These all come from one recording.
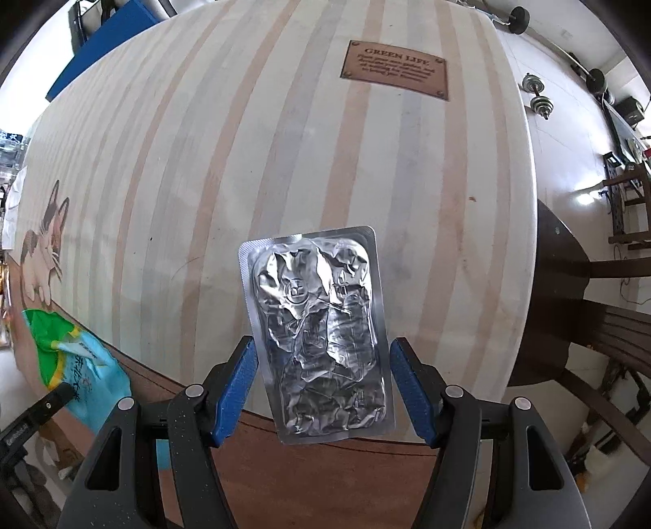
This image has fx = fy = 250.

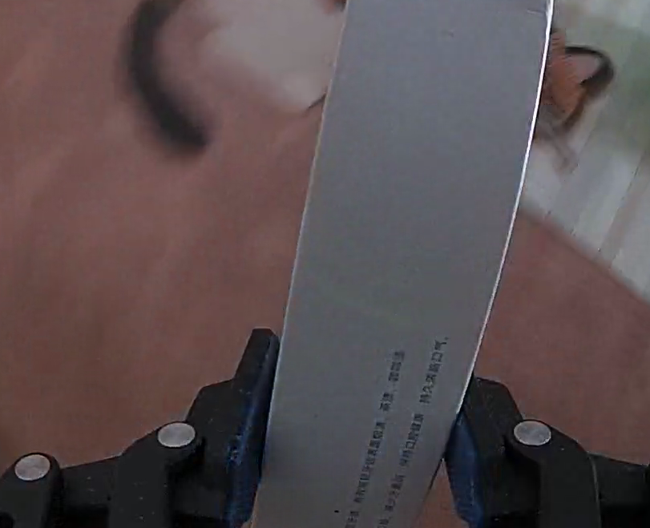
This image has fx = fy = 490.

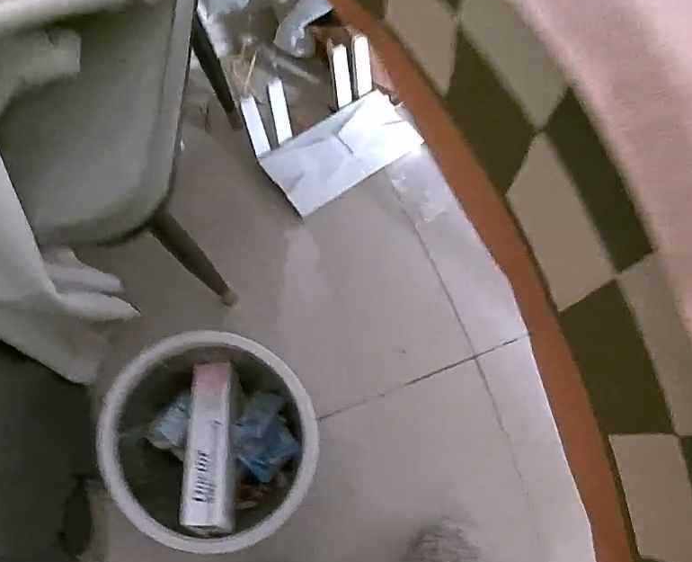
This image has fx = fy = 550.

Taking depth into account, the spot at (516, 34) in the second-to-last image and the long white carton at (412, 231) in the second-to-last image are 4 cm apart.
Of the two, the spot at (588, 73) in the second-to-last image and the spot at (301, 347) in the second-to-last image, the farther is the spot at (588, 73) in the second-to-last image.
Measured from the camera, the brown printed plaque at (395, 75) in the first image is 15 cm away.
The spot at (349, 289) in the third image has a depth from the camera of 93 cm.
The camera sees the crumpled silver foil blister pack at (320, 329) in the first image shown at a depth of 11 cm.
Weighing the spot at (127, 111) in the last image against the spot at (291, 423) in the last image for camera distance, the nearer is the spot at (127, 111) in the last image.
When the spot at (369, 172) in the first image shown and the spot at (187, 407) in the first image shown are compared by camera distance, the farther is the spot at (369, 172) in the first image shown.
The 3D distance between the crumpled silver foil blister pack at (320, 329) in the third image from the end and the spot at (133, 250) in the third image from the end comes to 19 cm.
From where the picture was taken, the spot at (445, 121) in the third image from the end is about 15 cm away.
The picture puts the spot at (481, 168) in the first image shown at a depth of 15 cm.
